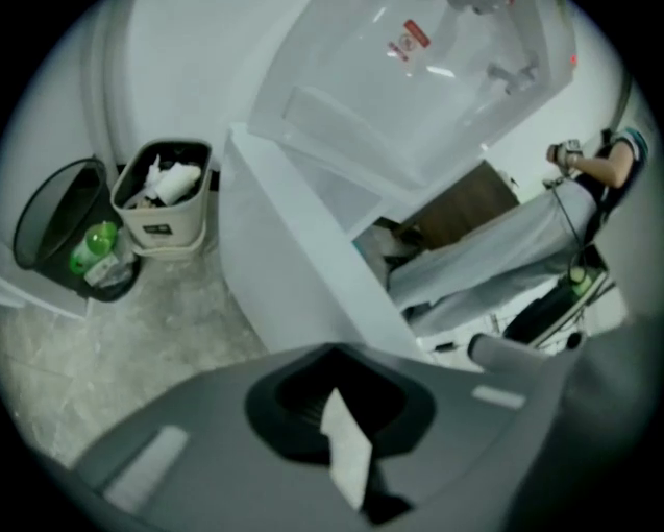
In this picture, how far from the camera is point (x=375, y=254)? Answer: 32.7 inches
If I drew a straight line from point (x=442, y=206) to point (x=398, y=244), how long would it be? Answer: 15.3 inches
depth of point (x=466, y=316) Answer: 22.5 inches
distance from camera to point (x=442, y=206)? Answer: 29.6 inches
If I'm looking through this camera, how far away is point (x=339, y=216)? Answer: 15.3 inches
Camera-wise, point (x=398, y=244) or point (x=419, y=128), which is closer? Answer: point (x=419, y=128)
Find the depth of point (x=443, y=294). Answer: 22.2 inches
In three-dimensional space, how far apart are point (x=443, y=294) and point (x=466, y=316)? Answer: 7.6 inches
